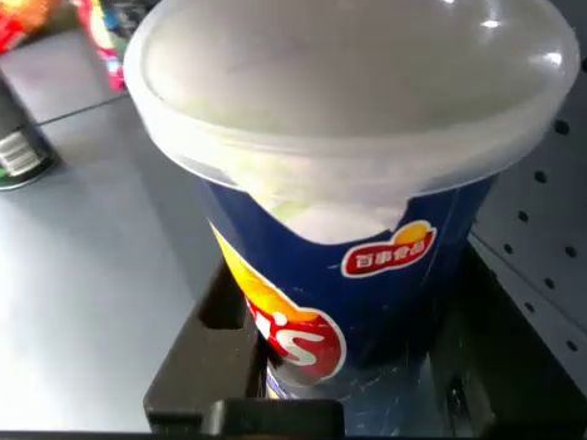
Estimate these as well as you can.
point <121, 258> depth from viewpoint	308mm
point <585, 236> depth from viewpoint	167mm
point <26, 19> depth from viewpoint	588mm
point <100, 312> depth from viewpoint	278mm
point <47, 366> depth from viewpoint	255mm
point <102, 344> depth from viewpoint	262mm
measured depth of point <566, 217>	171mm
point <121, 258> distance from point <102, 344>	67mm
